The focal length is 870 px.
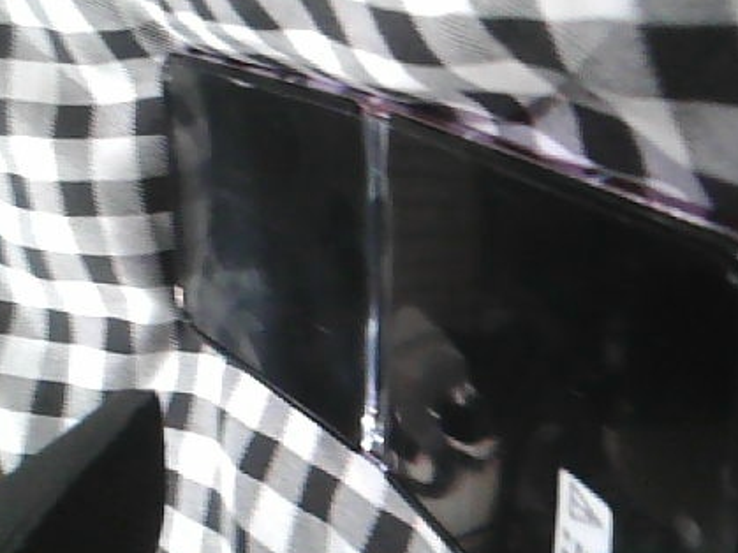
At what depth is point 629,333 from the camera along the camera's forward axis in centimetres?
10.4

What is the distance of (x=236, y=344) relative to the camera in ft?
0.676

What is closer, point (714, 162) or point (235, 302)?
point (714, 162)

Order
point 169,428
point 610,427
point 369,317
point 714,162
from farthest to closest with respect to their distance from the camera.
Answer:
point 169,428 > point 369,317 > point 610,427 > point 714,162

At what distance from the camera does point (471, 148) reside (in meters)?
0.120

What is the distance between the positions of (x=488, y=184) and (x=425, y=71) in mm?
19

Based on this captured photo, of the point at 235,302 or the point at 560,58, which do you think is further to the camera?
the point at 235,302

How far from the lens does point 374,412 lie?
0.532ft

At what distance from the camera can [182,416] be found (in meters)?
0.230

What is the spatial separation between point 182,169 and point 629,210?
0.129 meters

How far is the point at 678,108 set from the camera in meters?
0.082

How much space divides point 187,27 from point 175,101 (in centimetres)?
3.5

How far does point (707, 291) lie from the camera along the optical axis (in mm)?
93

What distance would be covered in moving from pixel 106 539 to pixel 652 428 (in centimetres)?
6.5

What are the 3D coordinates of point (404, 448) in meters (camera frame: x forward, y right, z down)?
(0.156, 0.006, 0.031)

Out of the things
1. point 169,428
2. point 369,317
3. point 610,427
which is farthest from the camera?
point 169,428

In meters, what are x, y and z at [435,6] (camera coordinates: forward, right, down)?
(0.097, 0.008, -0.031)

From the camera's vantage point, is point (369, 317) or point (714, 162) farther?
point (369, 317)

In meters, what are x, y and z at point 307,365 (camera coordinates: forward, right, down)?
(0.179, -0.012, 0.018)

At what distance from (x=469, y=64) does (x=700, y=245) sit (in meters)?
0.033

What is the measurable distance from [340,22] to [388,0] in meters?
0.014

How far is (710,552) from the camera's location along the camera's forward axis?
0.334 feet

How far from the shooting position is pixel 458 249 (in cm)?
12.8
